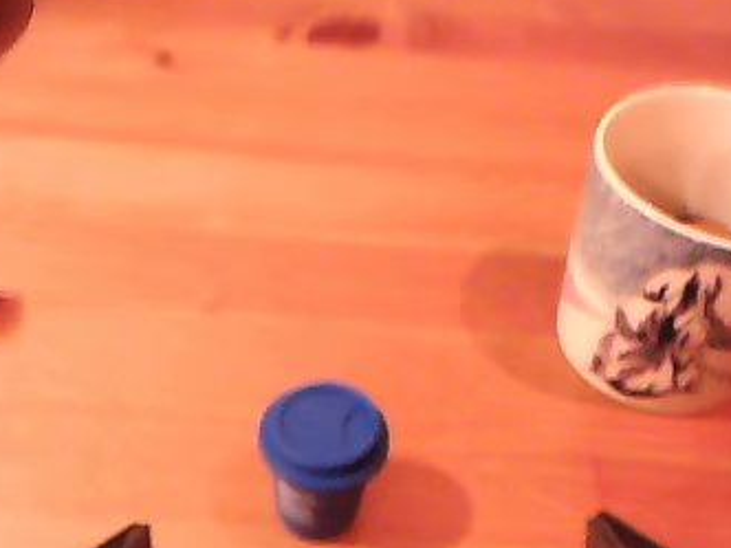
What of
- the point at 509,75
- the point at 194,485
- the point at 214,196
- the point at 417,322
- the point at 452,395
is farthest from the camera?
the point at 509,75

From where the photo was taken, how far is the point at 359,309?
368mm

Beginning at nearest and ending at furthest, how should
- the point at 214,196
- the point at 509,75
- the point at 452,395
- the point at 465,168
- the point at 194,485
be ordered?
the point at 194,485
the point at 452,395
the point at 214,196
the point at 465,168
the point at 509,75

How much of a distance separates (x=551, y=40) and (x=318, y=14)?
0.393 ft

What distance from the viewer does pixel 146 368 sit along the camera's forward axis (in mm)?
338

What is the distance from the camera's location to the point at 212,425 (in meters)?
0.322

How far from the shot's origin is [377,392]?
339 mm

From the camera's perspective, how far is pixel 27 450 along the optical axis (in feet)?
1.014

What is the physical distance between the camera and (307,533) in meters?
0.292

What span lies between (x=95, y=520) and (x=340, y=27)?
30.2 centimetres

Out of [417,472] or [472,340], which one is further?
[472,340]

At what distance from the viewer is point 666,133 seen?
349mm

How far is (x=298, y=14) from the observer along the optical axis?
516 mm

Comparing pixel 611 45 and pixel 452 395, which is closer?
pixel 452 395

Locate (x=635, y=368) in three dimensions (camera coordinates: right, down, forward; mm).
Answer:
(89, 32, 332)

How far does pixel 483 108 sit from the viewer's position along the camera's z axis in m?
0.469

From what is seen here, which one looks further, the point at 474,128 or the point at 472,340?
the point at 474,128

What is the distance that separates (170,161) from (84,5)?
0.135m

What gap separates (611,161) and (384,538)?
0.144 m

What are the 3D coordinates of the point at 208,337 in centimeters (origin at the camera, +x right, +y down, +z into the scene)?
(-5.6, 2.3, 35.0)

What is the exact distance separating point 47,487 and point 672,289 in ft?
0.655

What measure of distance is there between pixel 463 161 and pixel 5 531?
24.6 cm

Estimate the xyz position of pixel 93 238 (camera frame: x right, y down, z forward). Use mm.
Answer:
(-105, -14, 381)
